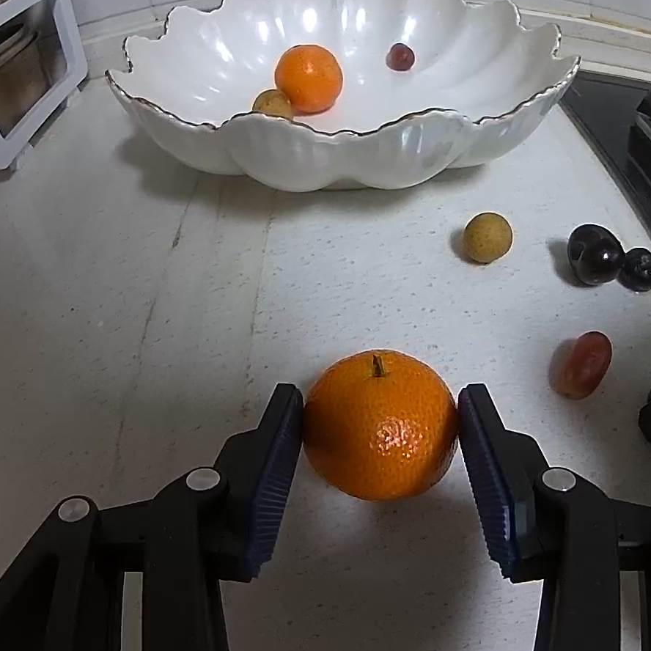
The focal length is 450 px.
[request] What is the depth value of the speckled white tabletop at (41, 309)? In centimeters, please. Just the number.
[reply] 18.1
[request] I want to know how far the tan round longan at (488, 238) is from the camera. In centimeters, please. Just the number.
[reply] 19.4
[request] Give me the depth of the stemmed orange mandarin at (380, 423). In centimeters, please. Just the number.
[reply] 10.9
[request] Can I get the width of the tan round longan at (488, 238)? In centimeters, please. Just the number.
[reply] 2.4
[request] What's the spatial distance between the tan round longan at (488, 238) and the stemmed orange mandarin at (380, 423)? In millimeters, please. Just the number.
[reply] 111
